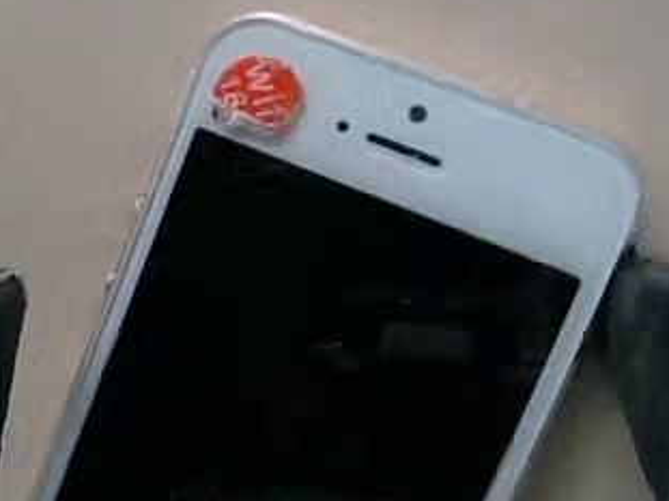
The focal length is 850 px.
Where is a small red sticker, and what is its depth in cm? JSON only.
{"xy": [257, 91], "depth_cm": 11.0}
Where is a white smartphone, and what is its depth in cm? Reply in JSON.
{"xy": [338, 422], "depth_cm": 10.4}
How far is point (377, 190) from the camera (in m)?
0.106
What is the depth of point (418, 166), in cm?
10.4
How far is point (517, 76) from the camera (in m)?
0.109
